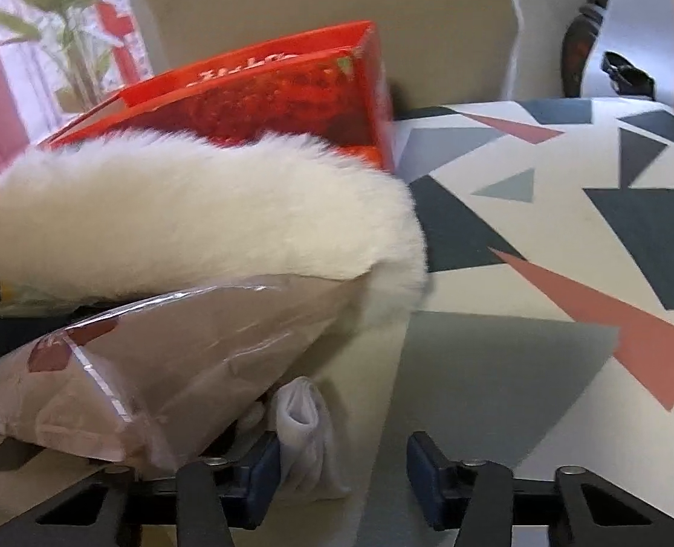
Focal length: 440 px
Point (135, 23) has a depth from the camera of 0.847 m.
The vector from point (546, 29) to point (131, 175) has a length of 1.811 m.
Point (294, 302) appears at a camera distance of 0.149 m.
Of the two, point (486, 288) and point (410, 375), the one nearest the camera is point (410, 375).
